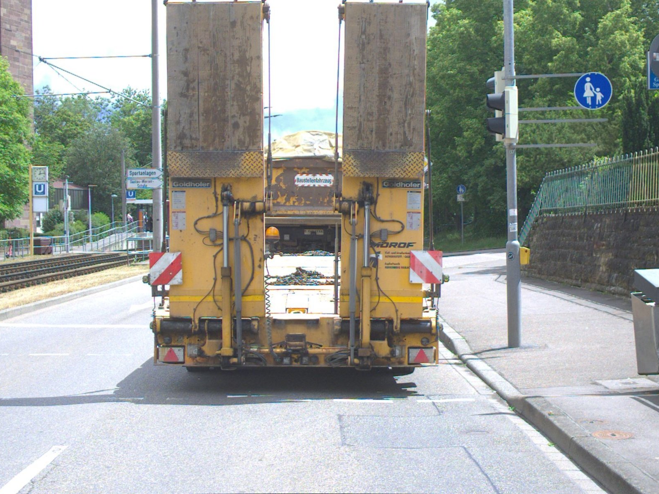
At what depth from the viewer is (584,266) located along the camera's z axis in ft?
91.5

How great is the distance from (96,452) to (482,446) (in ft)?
8.66

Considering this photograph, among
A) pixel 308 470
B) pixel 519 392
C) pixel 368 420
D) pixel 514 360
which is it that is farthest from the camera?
pixel 514 360

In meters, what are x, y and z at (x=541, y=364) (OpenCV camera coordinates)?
(2.19, 1.21, 14.61)

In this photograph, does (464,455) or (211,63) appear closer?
(464,455)

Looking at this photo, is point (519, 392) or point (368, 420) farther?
point (519, 392)

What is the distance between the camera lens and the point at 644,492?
755cm

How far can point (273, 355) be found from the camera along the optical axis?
477 inches

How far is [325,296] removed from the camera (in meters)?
13.1

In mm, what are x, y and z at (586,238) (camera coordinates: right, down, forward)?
(5141, -164, 28311)

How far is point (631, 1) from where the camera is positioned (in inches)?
2232

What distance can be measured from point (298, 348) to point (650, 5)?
4801cm

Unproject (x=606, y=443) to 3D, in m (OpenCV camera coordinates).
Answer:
(1.79, 1.26, 9.17)

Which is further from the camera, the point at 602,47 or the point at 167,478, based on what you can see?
the point at 602,47

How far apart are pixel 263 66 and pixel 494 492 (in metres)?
4.98

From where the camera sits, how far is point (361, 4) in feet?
39.1

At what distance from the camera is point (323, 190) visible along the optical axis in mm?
23101

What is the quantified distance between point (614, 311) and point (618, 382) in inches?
318

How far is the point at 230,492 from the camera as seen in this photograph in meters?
7.97

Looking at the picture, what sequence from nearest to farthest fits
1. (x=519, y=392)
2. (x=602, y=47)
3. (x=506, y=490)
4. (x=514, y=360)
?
(x=506, y=490)
(x=519, y=392)
(x=514, y=360)
(x=602, y=47)

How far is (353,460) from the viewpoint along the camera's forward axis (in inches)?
361

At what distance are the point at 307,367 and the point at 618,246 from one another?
46.4 feet

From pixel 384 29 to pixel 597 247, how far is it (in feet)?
52.4
